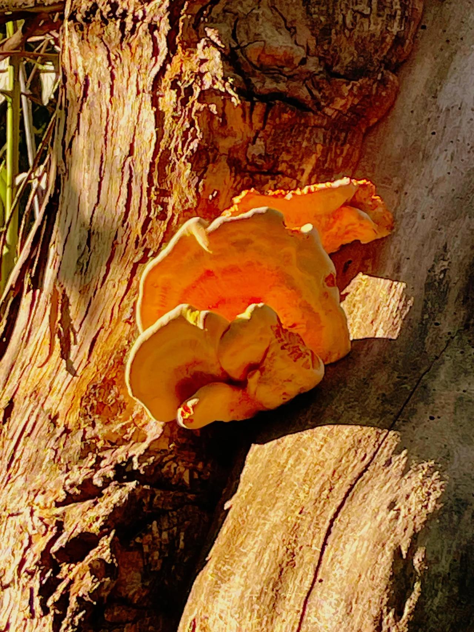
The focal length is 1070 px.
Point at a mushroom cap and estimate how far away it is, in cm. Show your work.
Position in the image: (249, 277)
Edges: (152, 260), (338, 294)
Span in pixels = sqrt((338 - 152)^2 + (294 - 260)^2) = 189 px
Real span: about 14.5 cm
Depth = focal length * real span / span in pixels = 1070 * 14.5 / 189 = 82.1 cm
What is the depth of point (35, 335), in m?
0.960
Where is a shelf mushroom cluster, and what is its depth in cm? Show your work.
Position in the image: (247, 303)
Edges: (146, 409), (364, 182)
Span in pixels = sqrt((364 - 146)^2 + (409 - 182)^2) = 315 px
Real span: about 24.0 cm
Depth = focal length * real span / span in pixels = 1070 * 24.0 / 315 = 81.5 cm
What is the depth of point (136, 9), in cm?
97.4
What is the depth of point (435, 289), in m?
0.904
